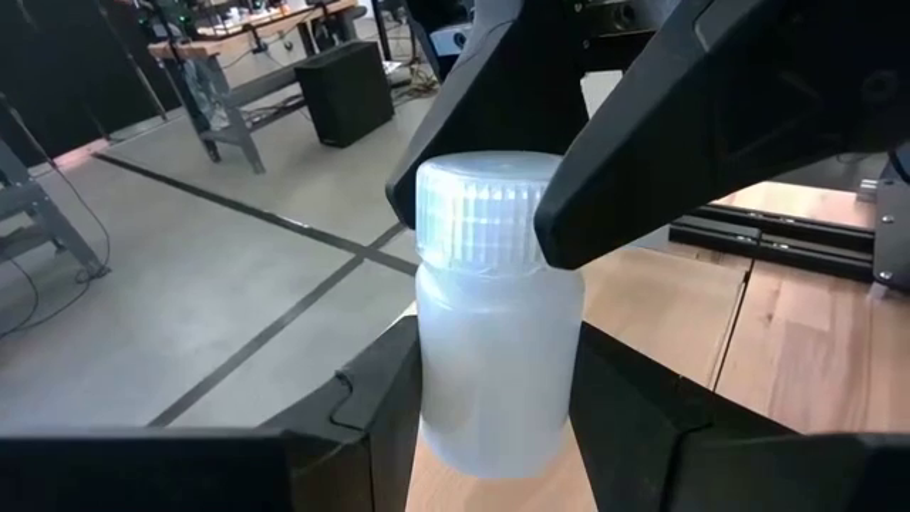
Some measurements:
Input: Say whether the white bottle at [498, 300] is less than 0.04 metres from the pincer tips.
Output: Yep
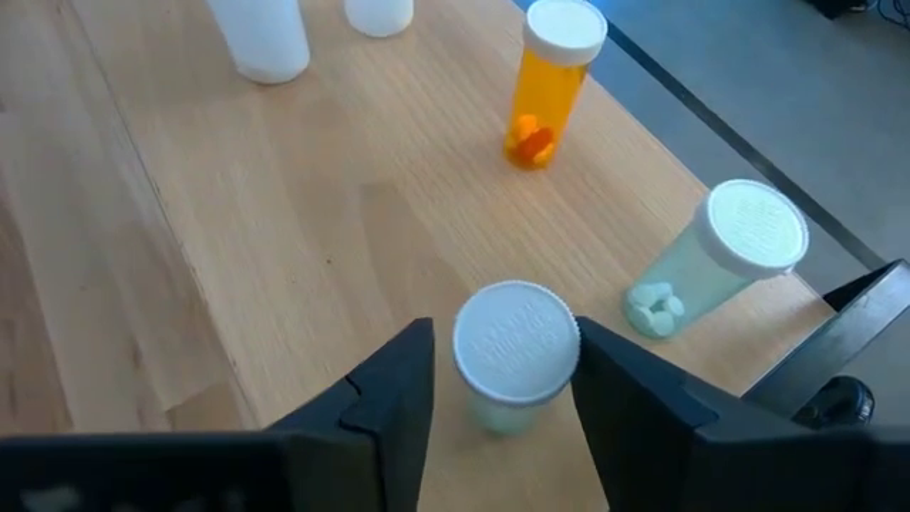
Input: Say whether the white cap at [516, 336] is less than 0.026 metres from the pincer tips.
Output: Yep
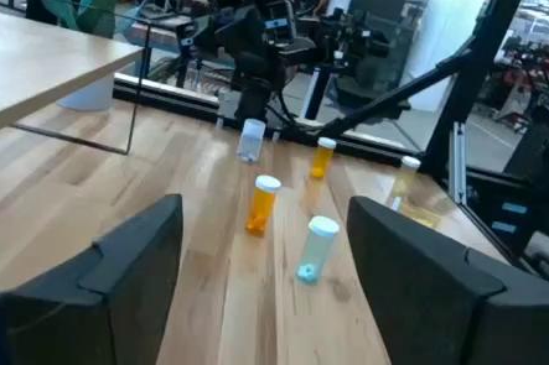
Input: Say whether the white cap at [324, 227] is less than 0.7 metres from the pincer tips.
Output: Yep
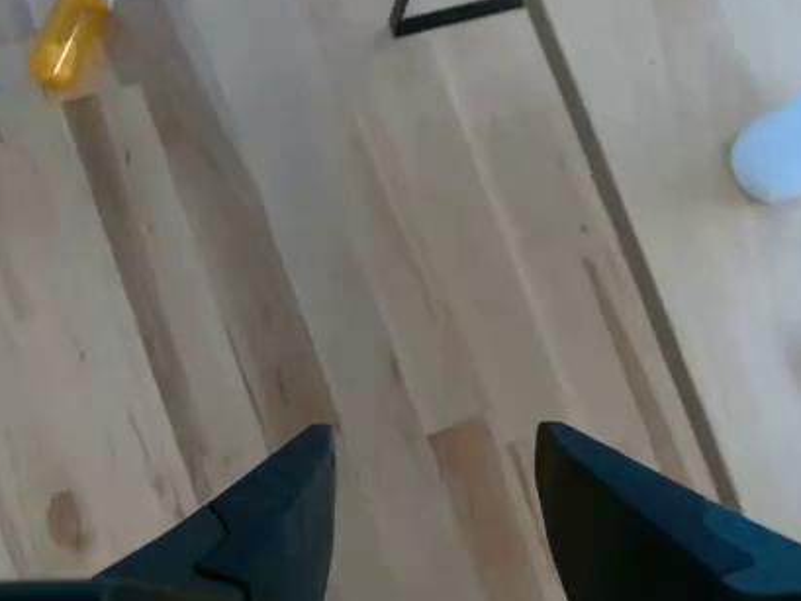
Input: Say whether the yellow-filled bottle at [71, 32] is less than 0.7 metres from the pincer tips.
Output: Yep
